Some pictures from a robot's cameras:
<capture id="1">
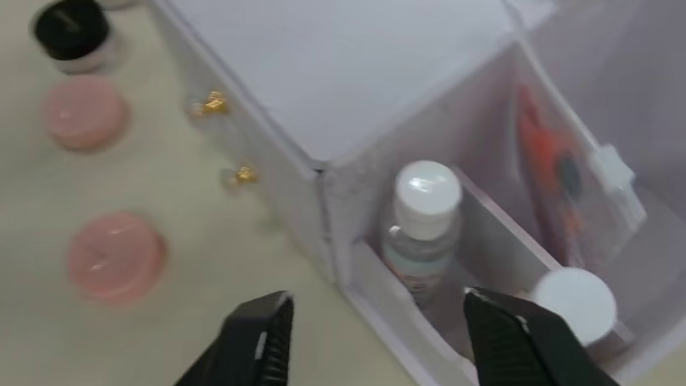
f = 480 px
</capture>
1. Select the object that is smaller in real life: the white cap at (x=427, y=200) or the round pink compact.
white cap
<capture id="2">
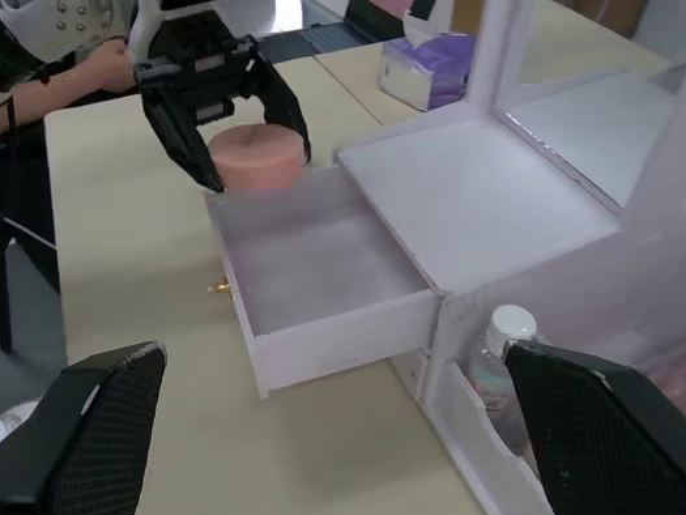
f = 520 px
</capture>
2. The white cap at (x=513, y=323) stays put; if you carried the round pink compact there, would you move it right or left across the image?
right
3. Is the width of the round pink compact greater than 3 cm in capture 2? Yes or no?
Yes
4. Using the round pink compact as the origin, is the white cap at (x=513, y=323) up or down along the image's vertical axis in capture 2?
down
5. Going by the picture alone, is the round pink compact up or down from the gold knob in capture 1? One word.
down
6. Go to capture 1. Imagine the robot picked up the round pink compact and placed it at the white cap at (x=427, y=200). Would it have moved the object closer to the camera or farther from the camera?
closer
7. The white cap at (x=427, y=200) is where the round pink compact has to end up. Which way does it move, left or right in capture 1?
right
